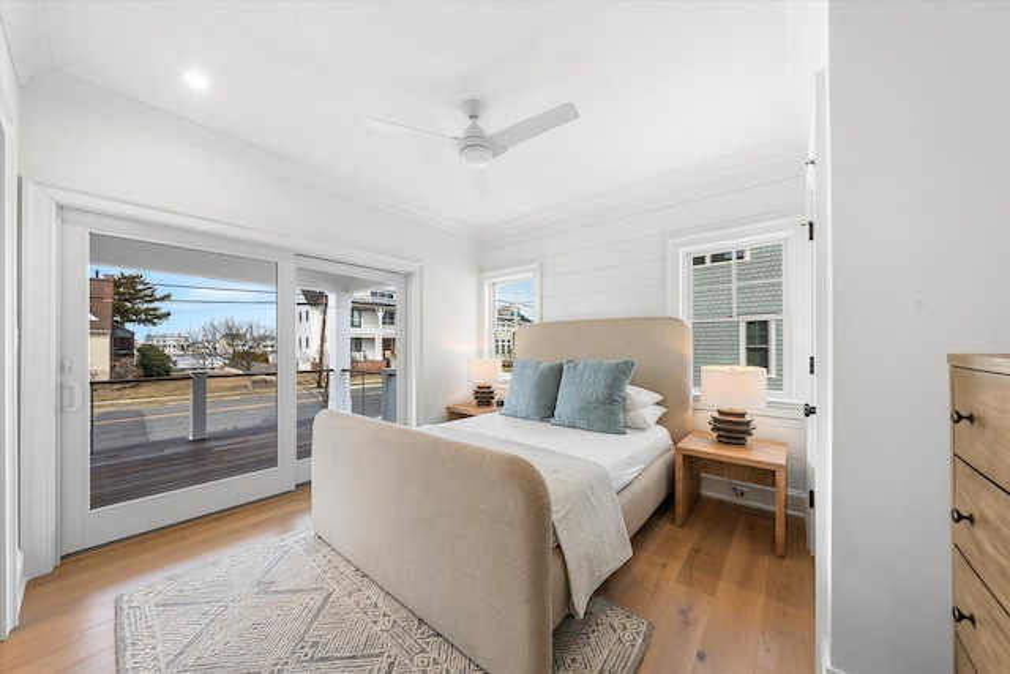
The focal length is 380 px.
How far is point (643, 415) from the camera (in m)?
2.82
